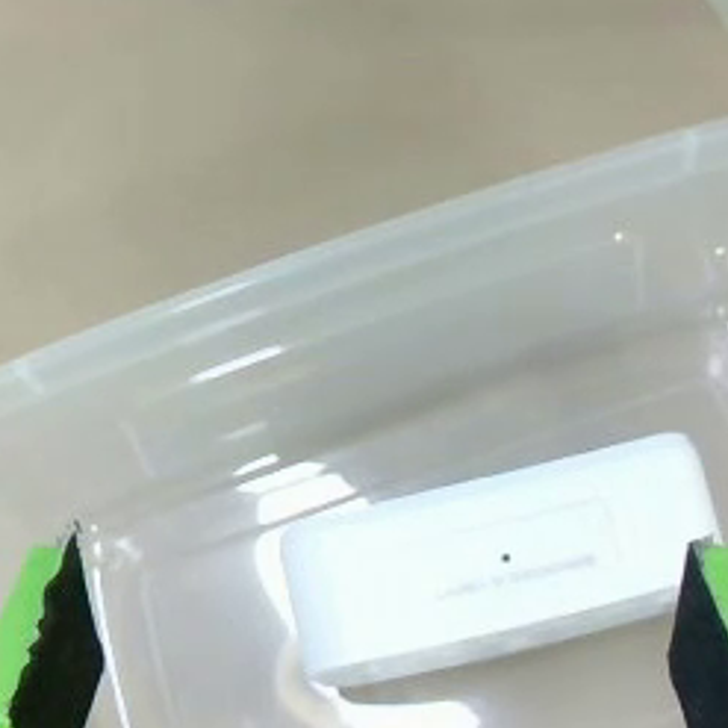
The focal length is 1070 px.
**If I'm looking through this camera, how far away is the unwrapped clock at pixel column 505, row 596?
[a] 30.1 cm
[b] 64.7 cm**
a

